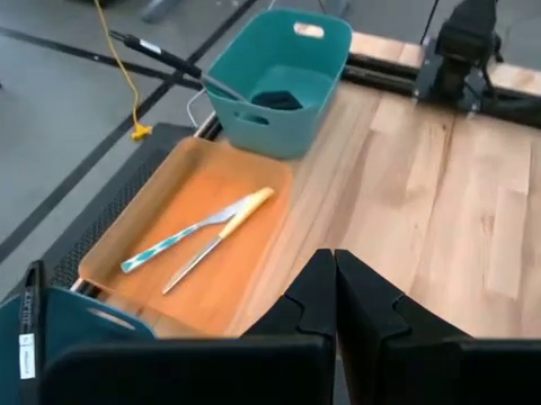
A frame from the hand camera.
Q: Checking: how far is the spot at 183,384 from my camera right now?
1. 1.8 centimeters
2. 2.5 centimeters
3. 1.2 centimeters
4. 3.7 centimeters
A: 4. 3.7 centimeters
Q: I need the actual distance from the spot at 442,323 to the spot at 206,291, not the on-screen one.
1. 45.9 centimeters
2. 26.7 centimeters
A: 1. 45.9 centimeters
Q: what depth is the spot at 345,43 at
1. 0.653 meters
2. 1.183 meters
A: 1. 0.653 meters
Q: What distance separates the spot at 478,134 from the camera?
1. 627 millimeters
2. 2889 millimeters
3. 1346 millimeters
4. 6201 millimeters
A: 1. 627 millimeters
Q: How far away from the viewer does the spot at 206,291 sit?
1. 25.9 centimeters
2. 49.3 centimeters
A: 2. 49.3 centimeters
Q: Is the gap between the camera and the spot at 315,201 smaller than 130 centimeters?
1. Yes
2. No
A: 1. Yes
